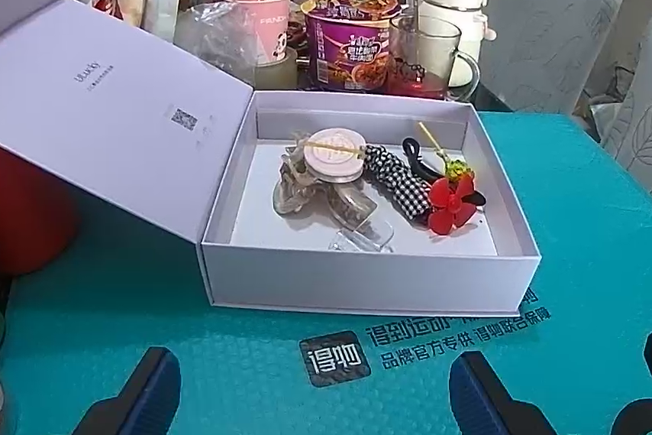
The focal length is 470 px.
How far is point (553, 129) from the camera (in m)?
0.496
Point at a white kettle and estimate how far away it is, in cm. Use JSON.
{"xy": [453, 8], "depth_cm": 53.8}
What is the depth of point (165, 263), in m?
0.346
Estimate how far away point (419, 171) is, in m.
0.400
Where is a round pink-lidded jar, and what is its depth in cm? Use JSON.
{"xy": [334, 163], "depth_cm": 36.2}
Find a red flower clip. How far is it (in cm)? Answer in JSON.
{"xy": [450, 207], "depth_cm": 36.1}
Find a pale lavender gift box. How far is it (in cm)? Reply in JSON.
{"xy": [372, 275], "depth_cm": 28.8}
